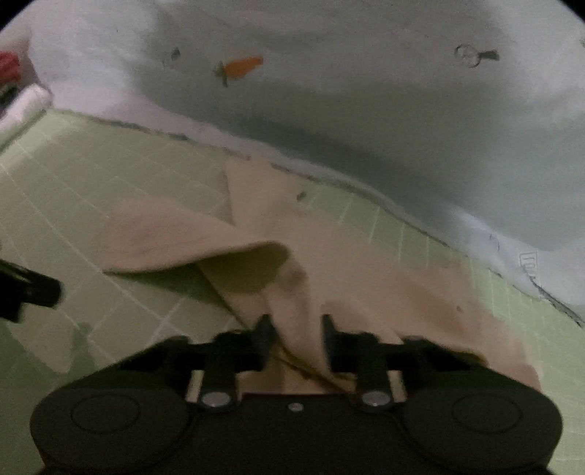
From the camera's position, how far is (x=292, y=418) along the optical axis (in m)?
0.051

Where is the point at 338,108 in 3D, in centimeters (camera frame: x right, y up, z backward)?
(5.0, 18.5, -29.3)

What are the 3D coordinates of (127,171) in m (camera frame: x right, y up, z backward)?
(-0.179, 0.094, -0.236)

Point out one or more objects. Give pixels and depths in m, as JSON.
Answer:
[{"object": "garment", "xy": [175, 238], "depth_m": 0.182}]

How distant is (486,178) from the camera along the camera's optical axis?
27.9 centimetres

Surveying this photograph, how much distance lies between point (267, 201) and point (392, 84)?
0.665ft

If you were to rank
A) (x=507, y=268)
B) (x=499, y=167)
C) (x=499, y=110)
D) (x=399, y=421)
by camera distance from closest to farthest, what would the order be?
(x=399, y=421), (x=499, y=110), (x=499, y=167), (x=507, y=268)

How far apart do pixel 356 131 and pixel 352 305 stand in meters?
0.233

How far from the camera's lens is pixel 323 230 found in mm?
246

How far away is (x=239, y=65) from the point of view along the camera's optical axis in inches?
11.43

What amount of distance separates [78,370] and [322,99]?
35.6 centimetres

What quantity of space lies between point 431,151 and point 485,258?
16.9 cm

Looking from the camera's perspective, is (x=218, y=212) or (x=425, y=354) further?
(x=218, y=212)

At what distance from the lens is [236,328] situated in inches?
6.22

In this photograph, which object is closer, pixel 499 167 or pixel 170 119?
pixel 499 167

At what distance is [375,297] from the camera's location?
0.192 metres

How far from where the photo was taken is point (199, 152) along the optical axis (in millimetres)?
295

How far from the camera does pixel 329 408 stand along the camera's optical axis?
5.4 cm
